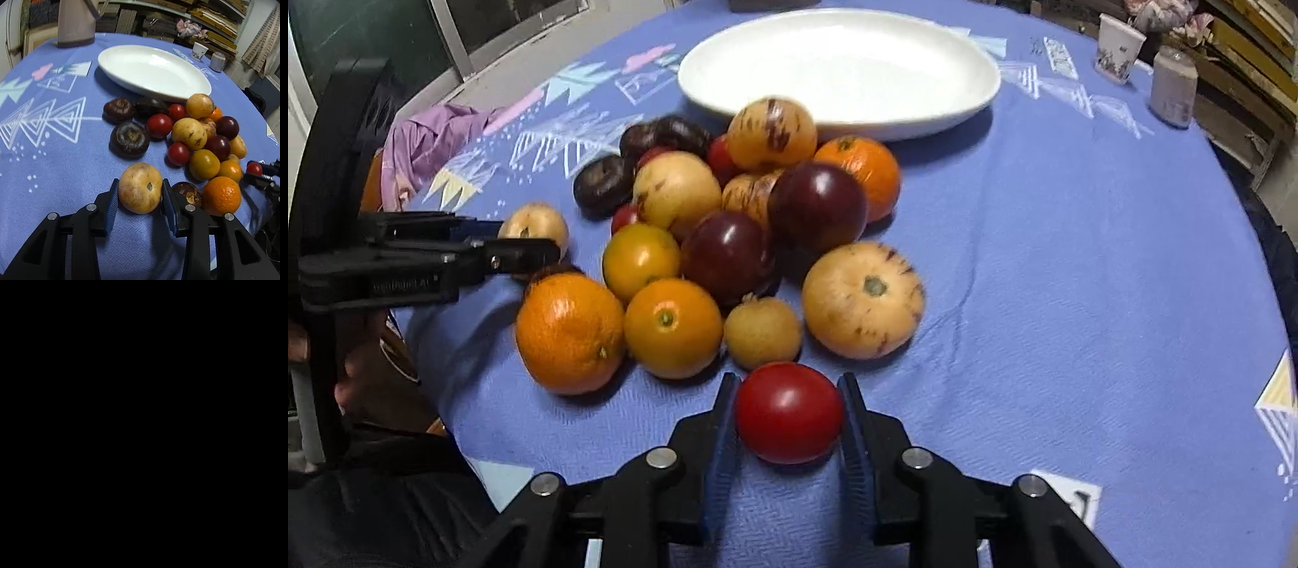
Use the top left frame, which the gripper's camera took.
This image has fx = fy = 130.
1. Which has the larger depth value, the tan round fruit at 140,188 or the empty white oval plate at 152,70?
empty white oval plate
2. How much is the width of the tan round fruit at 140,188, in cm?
3.6
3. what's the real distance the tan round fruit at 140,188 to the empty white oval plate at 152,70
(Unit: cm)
28.4
